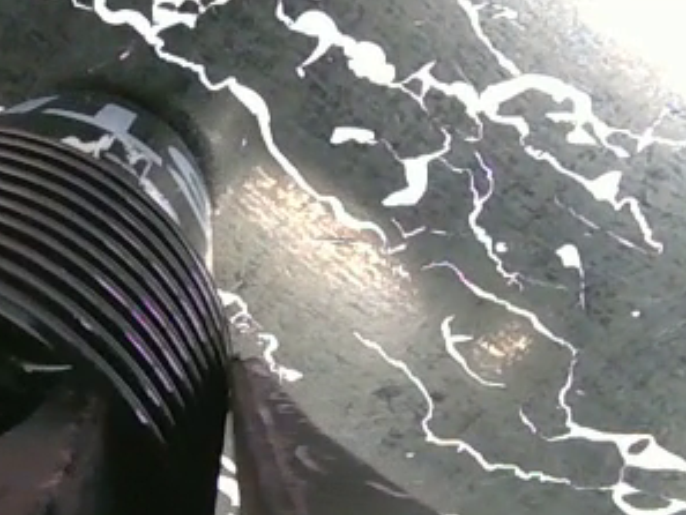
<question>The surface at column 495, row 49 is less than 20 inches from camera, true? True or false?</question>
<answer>True</answer>
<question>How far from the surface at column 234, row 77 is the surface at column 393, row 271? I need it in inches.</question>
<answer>2.8 inches</answer>
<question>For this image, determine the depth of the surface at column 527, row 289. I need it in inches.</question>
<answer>10.3 inches</answer>
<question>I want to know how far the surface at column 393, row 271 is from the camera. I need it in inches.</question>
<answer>10.1 inches</answer>
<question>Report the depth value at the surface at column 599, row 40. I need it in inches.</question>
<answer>9.3 inches</answer>
